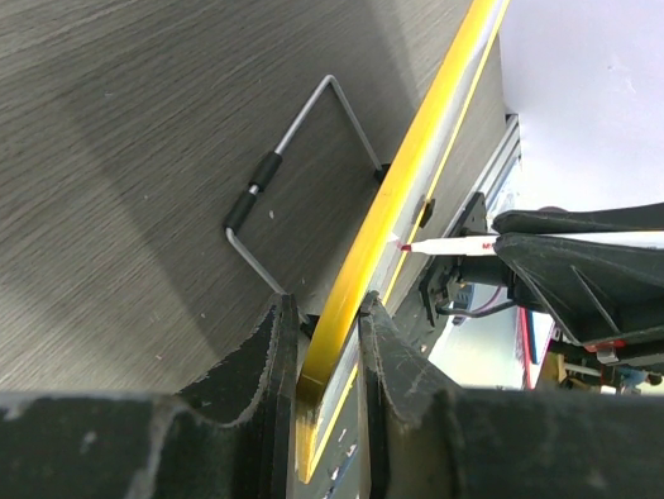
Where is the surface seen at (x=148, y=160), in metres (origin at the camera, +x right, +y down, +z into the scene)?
(-0.090, -0.044, 0.245)

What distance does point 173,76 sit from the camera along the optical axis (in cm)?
25.0

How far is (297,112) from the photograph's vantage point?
33.4 centimetres

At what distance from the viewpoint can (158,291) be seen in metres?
0.260

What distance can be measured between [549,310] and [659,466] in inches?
9.76

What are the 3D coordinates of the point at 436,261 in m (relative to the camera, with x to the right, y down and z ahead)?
(0.118, 0.013, 0.559)

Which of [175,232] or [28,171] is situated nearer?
[28,171]

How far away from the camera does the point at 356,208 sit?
41.1cm

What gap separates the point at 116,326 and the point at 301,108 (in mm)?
184

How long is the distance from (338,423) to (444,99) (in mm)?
339

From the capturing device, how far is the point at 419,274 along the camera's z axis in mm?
534

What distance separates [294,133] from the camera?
33.3cm

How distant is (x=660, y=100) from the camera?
651mm

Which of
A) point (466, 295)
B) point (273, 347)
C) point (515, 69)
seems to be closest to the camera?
point (273, 347)

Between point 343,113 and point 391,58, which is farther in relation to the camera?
point 391,58

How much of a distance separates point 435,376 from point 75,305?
19.1 cm

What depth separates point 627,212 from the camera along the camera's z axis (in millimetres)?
246
